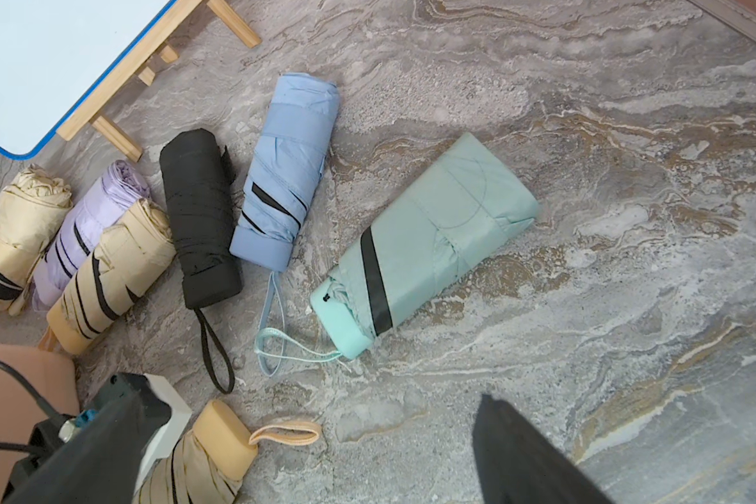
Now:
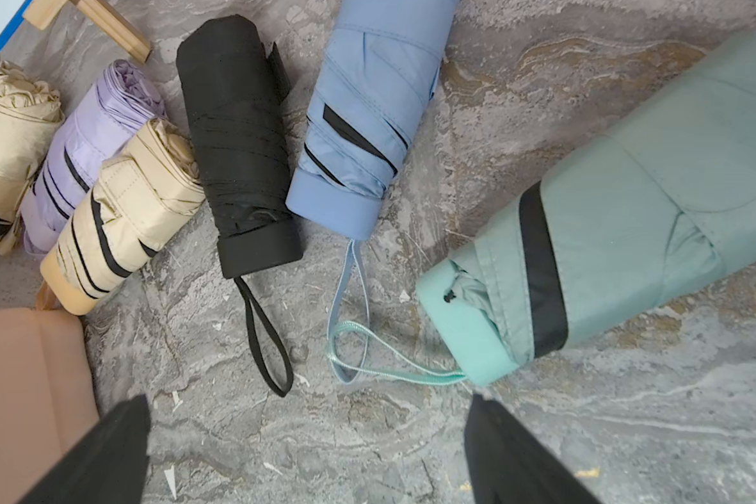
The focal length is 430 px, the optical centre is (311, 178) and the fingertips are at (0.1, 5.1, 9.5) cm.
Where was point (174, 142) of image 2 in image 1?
[155, 214]
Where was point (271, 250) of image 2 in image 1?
[219, 282]
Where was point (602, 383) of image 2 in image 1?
[425, 350]
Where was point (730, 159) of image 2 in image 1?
[457, 199]
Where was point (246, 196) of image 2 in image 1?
[203, 246]
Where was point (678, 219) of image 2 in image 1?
[436, 234]
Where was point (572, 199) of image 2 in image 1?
[386, 227]
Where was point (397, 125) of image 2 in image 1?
[297, 193]
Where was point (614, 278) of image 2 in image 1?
[409, 271]
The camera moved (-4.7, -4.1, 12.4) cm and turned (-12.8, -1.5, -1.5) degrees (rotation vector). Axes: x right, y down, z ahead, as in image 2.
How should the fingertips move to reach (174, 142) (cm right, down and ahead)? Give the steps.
In image 1: (155, 214)
Lens distortion: small, but non-square pixels can throw off triangulation
Depth: about 28.9 cm
Right of the camera: about -9.2 cm
Down from the camera: about -2.2 cm
From the fingertips = (right, down, depth) - fingertips = (-9.2, -2.2, 28.9) - (0.1, 5.1, 9.5) = (-9.3, -7.3, 19.4) cm
Between the fingers? no
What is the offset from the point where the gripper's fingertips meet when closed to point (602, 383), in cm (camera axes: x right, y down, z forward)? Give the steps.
In image 1: (425, 350)
Lens distortion: small
Without the rotation = (425, 350) rotated by (12.8, 1.5, 1.5) degrees = (427, 250)
Shift in x = 427 - 602 = -175 px
Pixels from centre = 427 - 311 = 116 px
Depth = (focal length * move right - pixels from centre * move ahead) / shift = (430 * (-4.7) - 116 * 12.4) / (-175) = (-2021 - 1438.4) / (-175) = -3459.4 / (-175) = 19.8 cm
Right of the camera: about 13.5 cm
Down from the camera: about 8.9 cm
From the fingertips = (right, down, depth) - fingertips = (13.5, 8.9, 19.8) - (0.1, 5.1, 9.5) = (13.4, 3.8, 10.3) cm
Between the fingers? no
